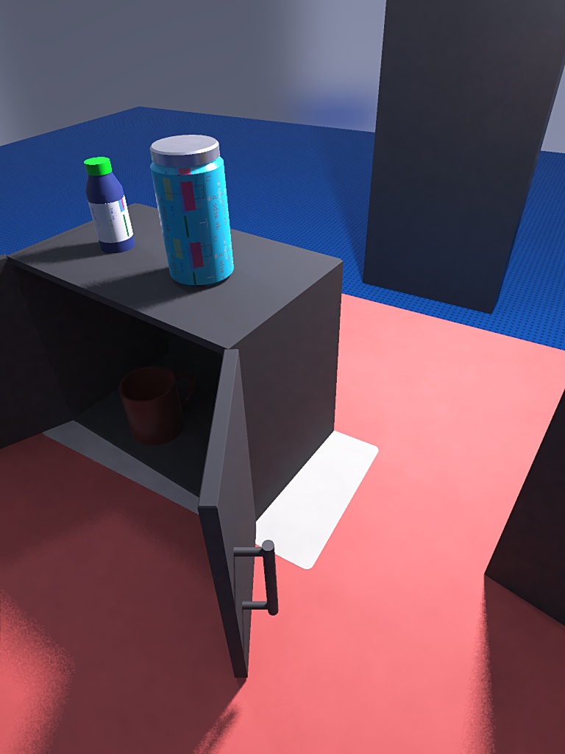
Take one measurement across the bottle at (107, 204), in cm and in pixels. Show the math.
Physical size: about 4.5 cm
Opposite edges: (90, 209), (124, 200)
Size in pixels = sqrt((124 - 90)^2 + (209 - 200)^2) = 35 px
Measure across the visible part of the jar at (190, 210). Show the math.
Physical size: about 7.3 cm
Opposite edges: (160, 216), (226, 204)
Size in pixels = sqrt((226 - 160)^2 + (216 - 204)^2) = 67 px
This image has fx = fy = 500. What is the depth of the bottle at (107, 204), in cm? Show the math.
Distance from the camera = focal length * physical size / size in pixels = 500 * 4.5 / 35 = 64.3 cm
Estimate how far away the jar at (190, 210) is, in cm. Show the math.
Distance from the camera = focal length * physical size / size in pixels = 500 * 7.3 / 67 = 54.5 cm
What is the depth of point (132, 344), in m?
0.895
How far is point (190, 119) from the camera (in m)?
5.438
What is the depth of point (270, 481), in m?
0.680
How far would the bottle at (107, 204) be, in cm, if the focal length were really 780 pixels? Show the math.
Distance from the camera = focal length * physical size / size in pixels = 780 * 4.5 / 35 = 100.3 cm
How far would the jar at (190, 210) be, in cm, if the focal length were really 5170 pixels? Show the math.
Distance from the camera = focal length * physical size / size in pixels = 5170 * 7.3 / 67 = 563.3 cm
